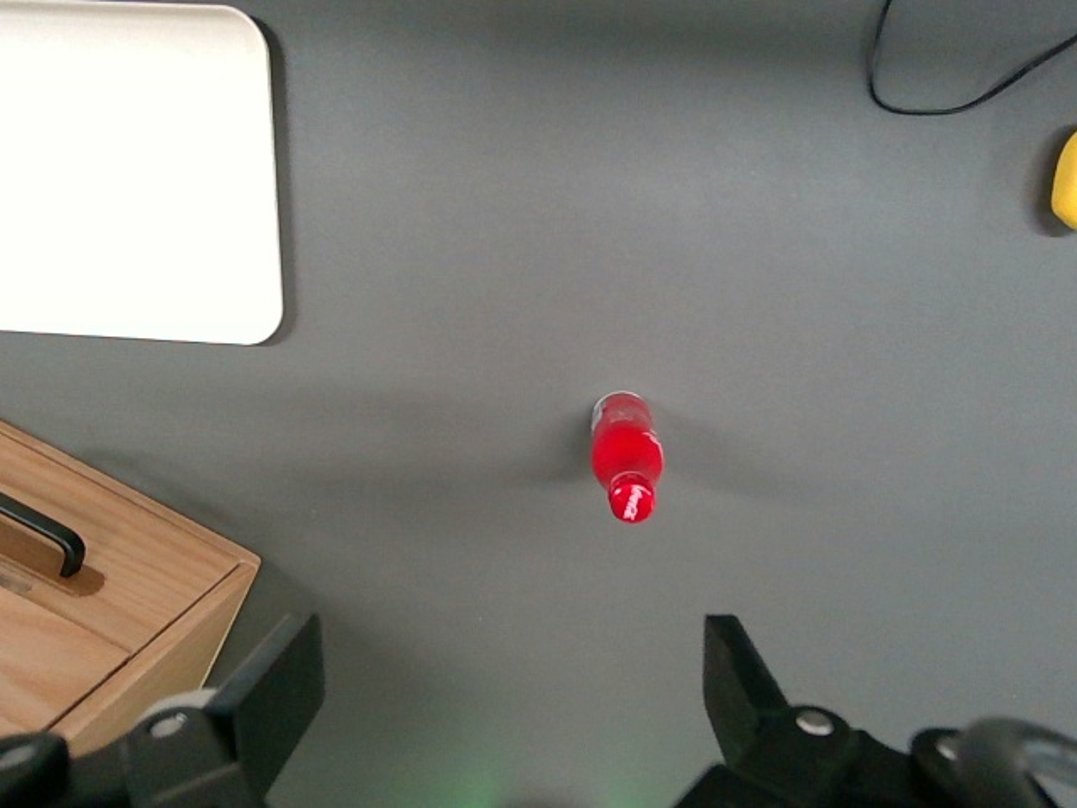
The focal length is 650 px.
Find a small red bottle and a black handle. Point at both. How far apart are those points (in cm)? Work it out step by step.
Small red bottle: at (626, 450), depth ~ 44.2 cm
Black handle: at (24, 514), depth ~ 49.3 cm
Difference across the image ~ 45.9 cm
Depth difference = 49.3 - 44.2 = 5.1 cm
Distance = sqrt(difference across the image**2 + depth difference**2) = sqrt(45.9**2 + 5.1**2) = 46.2 cm
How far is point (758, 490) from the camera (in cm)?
59.0
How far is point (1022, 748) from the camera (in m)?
0.100
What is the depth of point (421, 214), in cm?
54.6
